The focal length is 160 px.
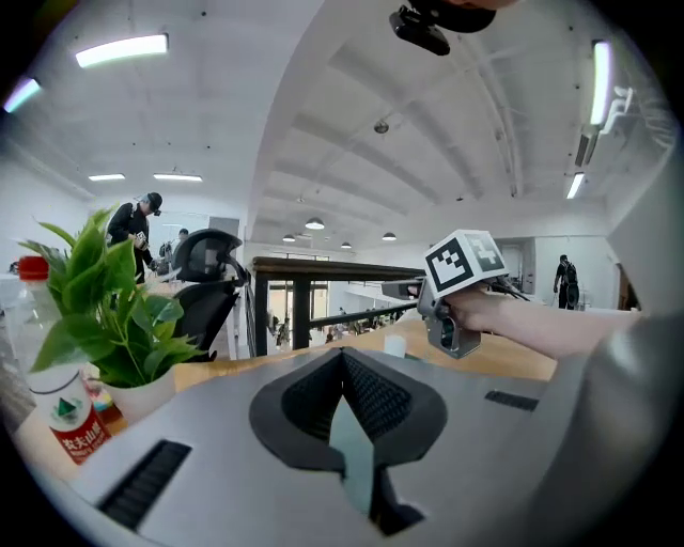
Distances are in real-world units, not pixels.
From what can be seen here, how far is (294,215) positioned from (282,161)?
314.3 cm

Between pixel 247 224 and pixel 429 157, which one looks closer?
pixel 429 157

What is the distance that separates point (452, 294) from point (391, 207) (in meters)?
6.677

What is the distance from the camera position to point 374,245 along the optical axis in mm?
8089

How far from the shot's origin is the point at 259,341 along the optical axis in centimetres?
50.0

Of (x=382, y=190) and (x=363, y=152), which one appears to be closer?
(x=363, y=152)

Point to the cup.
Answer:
[394, 345]

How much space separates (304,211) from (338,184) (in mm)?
2131

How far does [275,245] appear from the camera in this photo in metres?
7.451

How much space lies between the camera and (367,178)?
14.264 ft

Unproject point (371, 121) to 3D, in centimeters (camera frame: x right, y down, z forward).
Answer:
(56.8, -277.9, 233.4)

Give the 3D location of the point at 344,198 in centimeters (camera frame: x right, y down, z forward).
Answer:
(14.0, -260.9, 549.8)

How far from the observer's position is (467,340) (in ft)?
0.689

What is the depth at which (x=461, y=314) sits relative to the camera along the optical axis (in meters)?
0.220

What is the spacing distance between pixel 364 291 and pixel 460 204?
20.321 feet

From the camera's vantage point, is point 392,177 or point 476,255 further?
point 392,177

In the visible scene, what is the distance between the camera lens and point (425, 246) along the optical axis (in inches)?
236.75

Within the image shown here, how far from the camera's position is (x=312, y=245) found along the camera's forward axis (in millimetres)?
8175
